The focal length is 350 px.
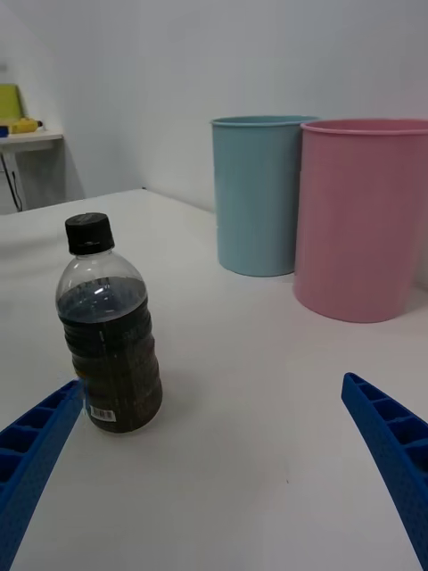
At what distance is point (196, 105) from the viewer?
2.565 feet

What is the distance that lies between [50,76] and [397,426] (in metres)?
1.78

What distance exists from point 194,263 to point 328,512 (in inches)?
16.93

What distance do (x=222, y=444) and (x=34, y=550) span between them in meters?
0.15

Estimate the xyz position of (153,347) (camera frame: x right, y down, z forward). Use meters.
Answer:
(-0.048, 0.050, 0.297)

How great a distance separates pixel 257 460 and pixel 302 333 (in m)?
0.18

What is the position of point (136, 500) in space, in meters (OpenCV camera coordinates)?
(-0.054, 0.156, 0.256)

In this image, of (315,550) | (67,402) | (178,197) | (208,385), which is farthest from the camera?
(178,197)

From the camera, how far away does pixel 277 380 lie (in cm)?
35.8

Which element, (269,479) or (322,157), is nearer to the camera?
(269,479)

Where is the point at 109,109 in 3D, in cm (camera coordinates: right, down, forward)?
(-32.6, -57.7, 112.1)

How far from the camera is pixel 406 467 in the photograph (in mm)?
91

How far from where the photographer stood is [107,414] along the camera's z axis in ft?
0.96

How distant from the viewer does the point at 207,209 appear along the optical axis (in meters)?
0.88

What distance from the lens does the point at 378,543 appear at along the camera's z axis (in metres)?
0.23

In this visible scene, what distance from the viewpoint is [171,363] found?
385mm

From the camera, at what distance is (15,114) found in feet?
6.13

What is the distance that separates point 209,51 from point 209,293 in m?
0.52

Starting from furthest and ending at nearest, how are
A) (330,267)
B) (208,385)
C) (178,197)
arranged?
(178,197) > (330,267) > (208,385)

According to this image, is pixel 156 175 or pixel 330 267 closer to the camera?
pixel 330 267

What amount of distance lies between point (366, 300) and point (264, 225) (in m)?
0.18

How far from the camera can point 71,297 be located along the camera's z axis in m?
0.24
